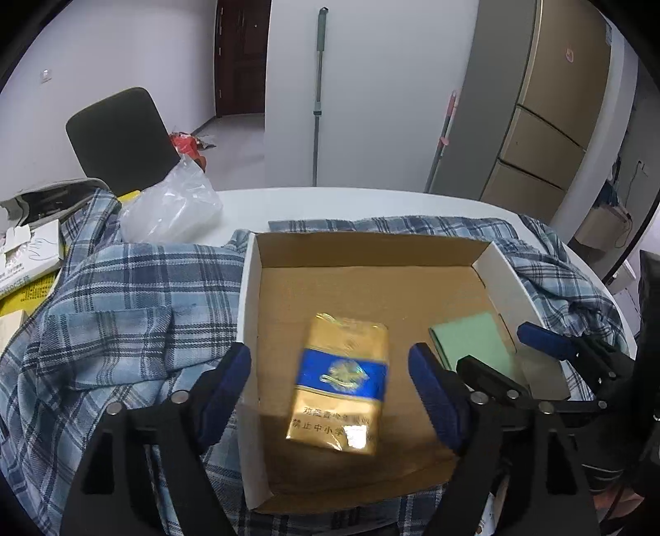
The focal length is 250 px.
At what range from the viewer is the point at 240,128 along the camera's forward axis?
2682mm

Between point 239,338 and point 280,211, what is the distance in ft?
0.655

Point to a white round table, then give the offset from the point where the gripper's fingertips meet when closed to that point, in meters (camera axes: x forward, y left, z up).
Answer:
[371,205], offset (0.193, -0.055, 0.130)

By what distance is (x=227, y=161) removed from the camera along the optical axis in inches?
79.41

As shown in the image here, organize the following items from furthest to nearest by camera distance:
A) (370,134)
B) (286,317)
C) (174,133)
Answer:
(174,133) → (370,134) → (286,317)

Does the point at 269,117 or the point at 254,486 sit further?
the point at 269,117

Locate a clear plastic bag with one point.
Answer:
(169, 205)

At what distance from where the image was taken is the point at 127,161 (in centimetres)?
52.5

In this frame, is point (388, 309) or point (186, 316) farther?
point (388, 309)

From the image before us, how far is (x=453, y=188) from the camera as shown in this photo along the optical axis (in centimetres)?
111.6

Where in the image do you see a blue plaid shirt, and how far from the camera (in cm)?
[115,297], 12.7 cm

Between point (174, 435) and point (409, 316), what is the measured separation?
189 millimetres

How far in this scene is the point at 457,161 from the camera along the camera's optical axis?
3.432ft

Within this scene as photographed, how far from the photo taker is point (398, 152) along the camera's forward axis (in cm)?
118.9

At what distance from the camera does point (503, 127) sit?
0.672 m

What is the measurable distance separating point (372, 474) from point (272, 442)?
66mm

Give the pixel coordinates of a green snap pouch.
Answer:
(474, 342)

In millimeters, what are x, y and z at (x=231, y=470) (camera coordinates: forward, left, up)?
(106, 56, -109)

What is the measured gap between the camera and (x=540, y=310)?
22.9 centimetres

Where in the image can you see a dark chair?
(120, 139)

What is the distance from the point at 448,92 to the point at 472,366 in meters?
1.356

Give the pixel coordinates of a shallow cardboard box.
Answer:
[251, 288]

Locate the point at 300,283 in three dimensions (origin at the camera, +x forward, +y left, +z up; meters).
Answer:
(0.210, 0.025, -0.005)
